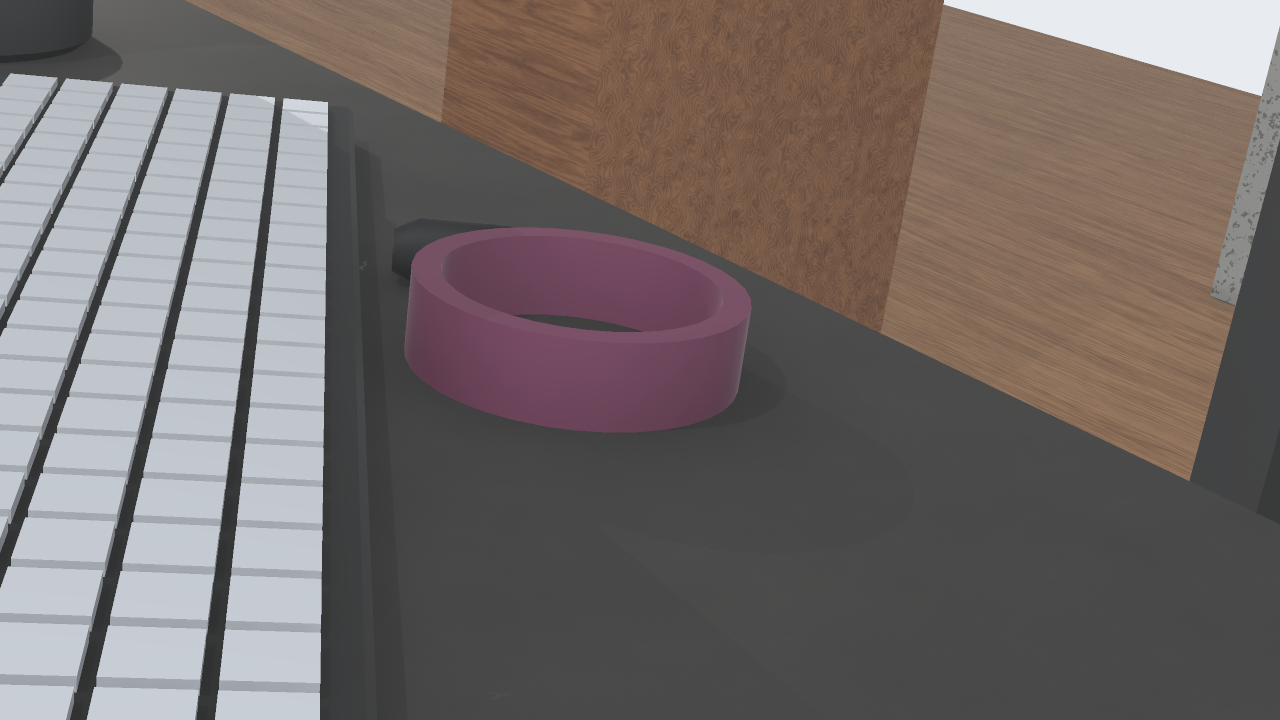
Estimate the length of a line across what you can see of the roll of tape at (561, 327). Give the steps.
True size ≈ 8.8 cm
Edges: (408, 307), (743, 352)
Apparent size = sqrt((743 - 408)^2 + (352 - 307)^2) = 338 px
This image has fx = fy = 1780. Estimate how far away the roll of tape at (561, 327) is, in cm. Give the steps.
Depth = focal length * true size / apparent size = 1780 * 8.8 / 338 = 46.3 cm
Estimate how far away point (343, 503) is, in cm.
35.7
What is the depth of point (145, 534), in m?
0.328
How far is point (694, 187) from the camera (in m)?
1.841
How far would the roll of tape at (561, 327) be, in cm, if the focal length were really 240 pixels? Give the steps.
Depth = focal length * true size / apparent size = 240 * 8.8 / 338 = 6.2 cm
